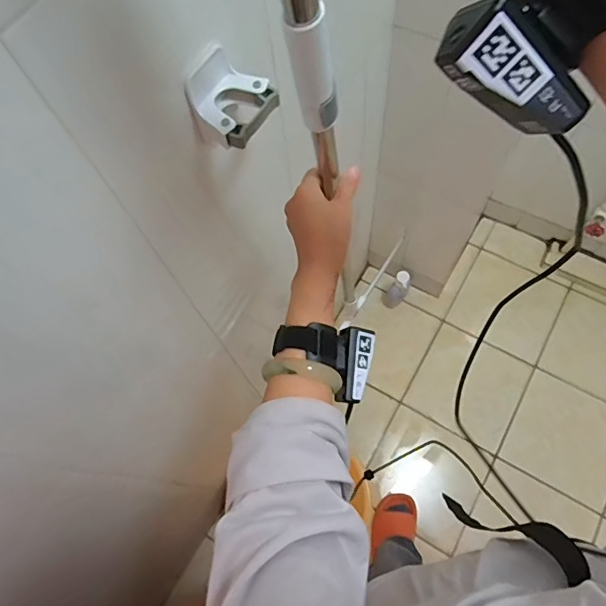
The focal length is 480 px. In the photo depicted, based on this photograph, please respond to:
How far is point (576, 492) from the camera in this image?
1.369 m

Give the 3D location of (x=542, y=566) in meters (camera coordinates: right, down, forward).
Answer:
(0.201, 0.221, 0.402)

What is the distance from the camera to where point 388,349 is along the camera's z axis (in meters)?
1.560

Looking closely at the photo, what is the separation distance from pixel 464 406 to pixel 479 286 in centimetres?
42.5

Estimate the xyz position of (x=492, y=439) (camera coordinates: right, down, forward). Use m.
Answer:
(0.574, 0.413, 1.454)

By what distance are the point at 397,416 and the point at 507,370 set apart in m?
0.386

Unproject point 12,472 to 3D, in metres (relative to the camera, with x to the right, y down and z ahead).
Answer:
(-0.352, 0.206, 0.579)

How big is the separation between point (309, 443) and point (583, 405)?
1405 mm

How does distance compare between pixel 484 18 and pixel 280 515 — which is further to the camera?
pixel 280 515

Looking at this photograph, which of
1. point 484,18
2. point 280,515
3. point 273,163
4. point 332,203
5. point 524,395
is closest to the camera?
point 484,18

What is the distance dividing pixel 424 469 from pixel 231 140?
131.7 cm

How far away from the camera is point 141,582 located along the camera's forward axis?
2.646 ft

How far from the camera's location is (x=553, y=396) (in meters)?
1.476

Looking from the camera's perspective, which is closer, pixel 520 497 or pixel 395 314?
pixel 520 497

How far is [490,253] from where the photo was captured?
66.51 inches

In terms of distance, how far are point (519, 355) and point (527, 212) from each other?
0.502 meters

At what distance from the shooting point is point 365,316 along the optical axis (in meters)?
1.577

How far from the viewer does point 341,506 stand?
340 millimetres

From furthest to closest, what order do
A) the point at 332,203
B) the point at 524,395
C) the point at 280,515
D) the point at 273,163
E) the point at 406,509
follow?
the point at 524,395, the point at 406,509, the point at 273,163, the point at 332,203, the point at 280,515

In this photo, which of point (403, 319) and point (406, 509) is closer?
point (406, 509)

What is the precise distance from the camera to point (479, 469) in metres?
1.411

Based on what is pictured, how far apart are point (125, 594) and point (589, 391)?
1431mm

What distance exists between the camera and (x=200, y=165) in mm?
510
